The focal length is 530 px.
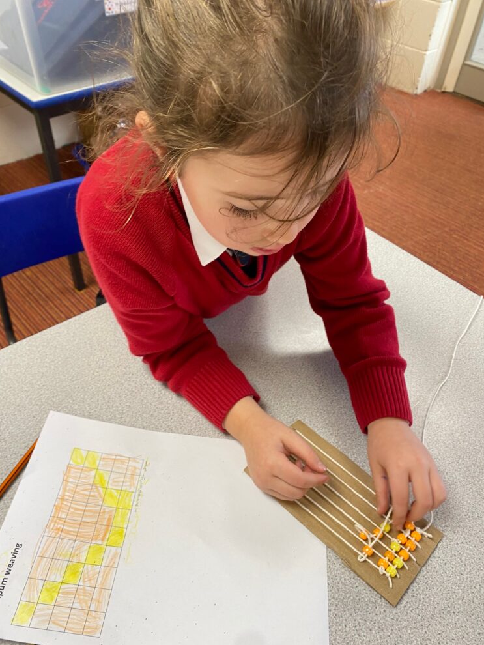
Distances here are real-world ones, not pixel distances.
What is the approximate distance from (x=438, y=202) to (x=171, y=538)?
1498mm

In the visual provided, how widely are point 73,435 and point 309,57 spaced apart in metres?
0.44

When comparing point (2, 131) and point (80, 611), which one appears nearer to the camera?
point (80, 611)

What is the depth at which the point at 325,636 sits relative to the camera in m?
0.45

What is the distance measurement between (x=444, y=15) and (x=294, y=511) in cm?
237

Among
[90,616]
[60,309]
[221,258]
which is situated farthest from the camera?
[60,309]

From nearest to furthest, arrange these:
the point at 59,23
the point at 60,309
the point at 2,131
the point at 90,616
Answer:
1. the point at 90,616
2. the point at 59,23
3. the point at 60,309
4. the point at 2,131

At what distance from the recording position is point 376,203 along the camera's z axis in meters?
1.71

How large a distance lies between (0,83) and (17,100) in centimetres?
7

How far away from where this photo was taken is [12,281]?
1717 mm

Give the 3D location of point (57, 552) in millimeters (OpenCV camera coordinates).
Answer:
(-170, 212, 486)

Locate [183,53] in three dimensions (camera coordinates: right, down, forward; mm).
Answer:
(-46, -209, 410)

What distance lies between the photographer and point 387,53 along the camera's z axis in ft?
1.53

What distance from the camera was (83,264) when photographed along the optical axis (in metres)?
1.80

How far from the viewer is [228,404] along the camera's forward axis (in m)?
0.59

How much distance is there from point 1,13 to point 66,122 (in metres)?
0.94

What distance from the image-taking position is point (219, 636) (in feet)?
1.45

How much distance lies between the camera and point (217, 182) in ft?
1.51

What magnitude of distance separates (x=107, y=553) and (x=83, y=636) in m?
0.07

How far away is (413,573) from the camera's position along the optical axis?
19.1 inches

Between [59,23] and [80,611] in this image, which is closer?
[80,611]

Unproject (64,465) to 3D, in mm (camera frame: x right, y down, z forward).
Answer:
(-186, 150, 551)
